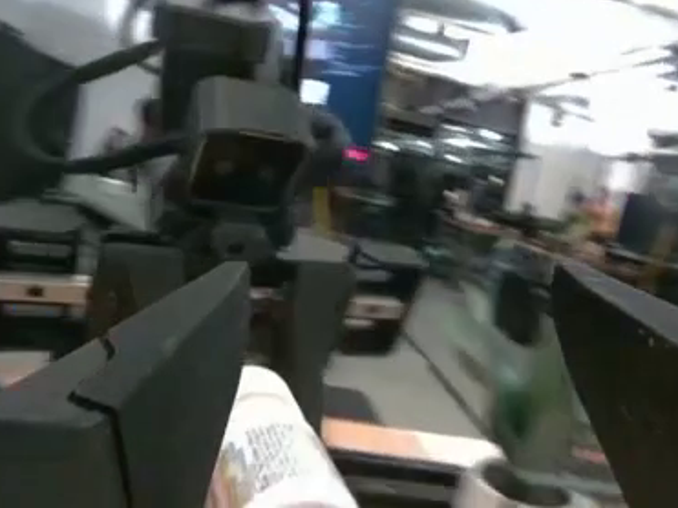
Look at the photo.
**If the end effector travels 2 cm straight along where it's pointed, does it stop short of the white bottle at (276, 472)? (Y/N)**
N

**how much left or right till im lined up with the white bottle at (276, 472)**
2.8 cm to the left.

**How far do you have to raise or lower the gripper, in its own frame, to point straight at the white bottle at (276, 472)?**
5.7 cm down.

